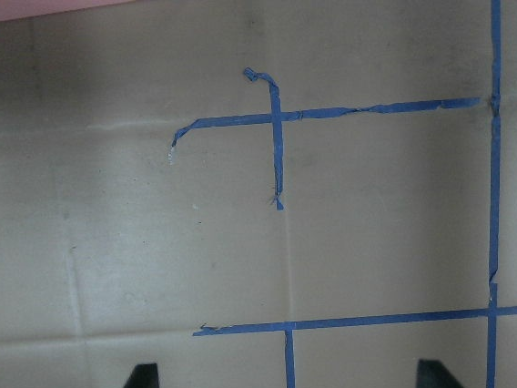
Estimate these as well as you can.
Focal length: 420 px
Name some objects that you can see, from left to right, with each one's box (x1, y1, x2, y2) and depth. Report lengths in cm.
blue tape strip: [172, 97, 481, 147], 46.0 cm
blue tape strip: [243, 67, 284, 210], 46.0 cm

